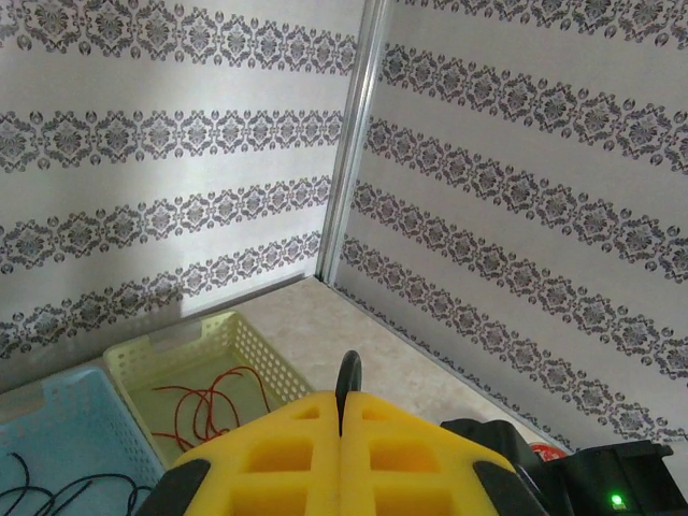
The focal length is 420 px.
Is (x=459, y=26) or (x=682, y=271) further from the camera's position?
(x=459, y=26)

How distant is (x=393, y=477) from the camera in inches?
2.39

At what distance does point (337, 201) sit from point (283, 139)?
8.37 inches

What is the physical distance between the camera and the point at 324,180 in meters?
0.90

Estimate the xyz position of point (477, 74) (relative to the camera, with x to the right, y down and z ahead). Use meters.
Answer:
(0.229, -0.304, 0.684)

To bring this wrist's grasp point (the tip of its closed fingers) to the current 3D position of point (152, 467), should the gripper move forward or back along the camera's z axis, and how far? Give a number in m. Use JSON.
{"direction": "forward", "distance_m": 0.362}

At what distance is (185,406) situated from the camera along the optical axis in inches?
24.13

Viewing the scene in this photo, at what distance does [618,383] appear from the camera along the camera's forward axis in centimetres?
65.6

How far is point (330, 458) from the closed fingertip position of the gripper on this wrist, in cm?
2.9

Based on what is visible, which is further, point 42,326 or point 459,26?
point 459,26

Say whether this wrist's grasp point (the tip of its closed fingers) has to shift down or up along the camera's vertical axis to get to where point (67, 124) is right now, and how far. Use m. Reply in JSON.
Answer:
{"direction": "up", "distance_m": 0.204}

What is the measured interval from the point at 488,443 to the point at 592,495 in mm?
81

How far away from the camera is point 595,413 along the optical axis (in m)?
0.69

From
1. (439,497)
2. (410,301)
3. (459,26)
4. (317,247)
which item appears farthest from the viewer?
(317,247)

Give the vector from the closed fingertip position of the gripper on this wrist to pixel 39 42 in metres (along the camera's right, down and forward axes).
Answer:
(-0.329, -0.276, 0.367)

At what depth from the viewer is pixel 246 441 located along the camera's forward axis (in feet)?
0.23

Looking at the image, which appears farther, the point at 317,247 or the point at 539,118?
the point at 317,247

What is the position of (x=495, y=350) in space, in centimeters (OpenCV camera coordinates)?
(29.7, 16.8, 79.2)

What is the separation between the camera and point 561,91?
1.997 ft

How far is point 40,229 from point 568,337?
2.628ft

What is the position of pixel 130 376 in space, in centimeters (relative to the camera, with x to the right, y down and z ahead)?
(-30.1, 16.8, 61.2)

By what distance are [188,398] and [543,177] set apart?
2.095 feet

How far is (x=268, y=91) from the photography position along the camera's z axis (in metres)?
0.70

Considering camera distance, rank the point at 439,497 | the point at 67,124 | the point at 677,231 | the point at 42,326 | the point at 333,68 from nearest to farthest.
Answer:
the point at 439,497
the point at 67,124
the point at 677,231
the point at 42,326
the point at 333,68

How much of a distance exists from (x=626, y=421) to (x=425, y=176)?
1.724 ft

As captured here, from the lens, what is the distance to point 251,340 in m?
0.68

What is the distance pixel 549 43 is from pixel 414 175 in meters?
0.30
